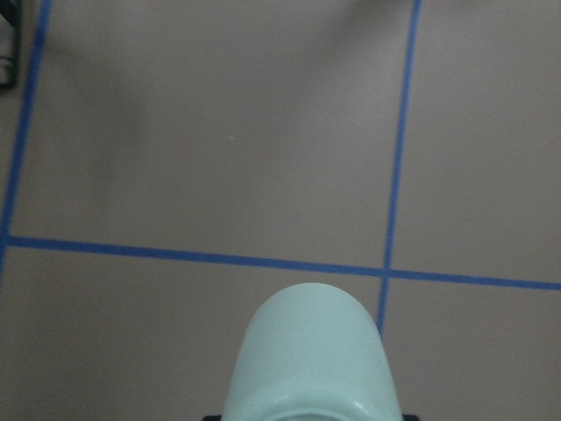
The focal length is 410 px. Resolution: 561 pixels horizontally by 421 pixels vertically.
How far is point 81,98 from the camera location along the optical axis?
0.401 m

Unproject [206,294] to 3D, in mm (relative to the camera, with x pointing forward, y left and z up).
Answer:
(428, 78, -86)

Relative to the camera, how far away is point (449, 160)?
0.501m

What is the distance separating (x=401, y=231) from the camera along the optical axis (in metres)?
0.484

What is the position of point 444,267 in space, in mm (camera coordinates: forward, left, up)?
(497, -201, -68)

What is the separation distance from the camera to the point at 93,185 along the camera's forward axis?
403mm

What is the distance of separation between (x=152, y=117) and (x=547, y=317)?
0.549 meters

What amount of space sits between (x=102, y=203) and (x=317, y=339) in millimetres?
337

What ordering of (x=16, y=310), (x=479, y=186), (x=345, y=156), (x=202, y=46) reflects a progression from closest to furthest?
(x=16, y=310)
(x=202, y=46)
(x=345, y=156)
(x=479, y=186)

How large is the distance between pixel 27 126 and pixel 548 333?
2.162 ft

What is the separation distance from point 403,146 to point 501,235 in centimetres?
17.6

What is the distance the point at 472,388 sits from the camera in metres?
0.505

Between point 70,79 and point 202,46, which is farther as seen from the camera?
point 202,46

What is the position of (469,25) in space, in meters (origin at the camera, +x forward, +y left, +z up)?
(0.510, -0.238, 0.235)

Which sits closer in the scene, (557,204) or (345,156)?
(345,156)

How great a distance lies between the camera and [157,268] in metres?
0.416

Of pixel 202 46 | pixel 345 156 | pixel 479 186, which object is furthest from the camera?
pixel 479 186

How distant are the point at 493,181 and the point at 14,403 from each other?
1.908ft

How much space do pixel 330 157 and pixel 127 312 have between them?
0.273m

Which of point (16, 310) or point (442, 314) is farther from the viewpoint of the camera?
point (442, 314)

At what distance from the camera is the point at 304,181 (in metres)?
0.456

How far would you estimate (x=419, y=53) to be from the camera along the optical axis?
493mm

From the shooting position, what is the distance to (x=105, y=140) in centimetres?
40.6
